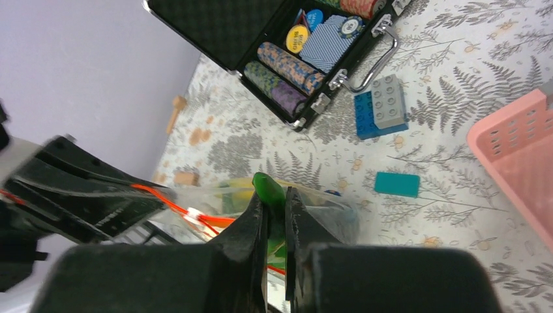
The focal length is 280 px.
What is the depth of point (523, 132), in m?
0.26
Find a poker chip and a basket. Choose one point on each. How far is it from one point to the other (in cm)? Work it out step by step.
Poker chip: pixel (352, 25), depth: about 43.6 cm
Basket: pixel (509, 138), depth: about 26.1 cm
Offset in the image plane: about 21.4 cm
Depth offset = 43.6 - 26.1 = 17.5 cm
Straight-line distance = sqrt(offset in the image plane^2 + depth offset^2) = sqrt(21.4^2 + 17.5^2) = 27.6 cm
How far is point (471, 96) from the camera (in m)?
0.33
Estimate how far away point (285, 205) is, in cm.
11.7
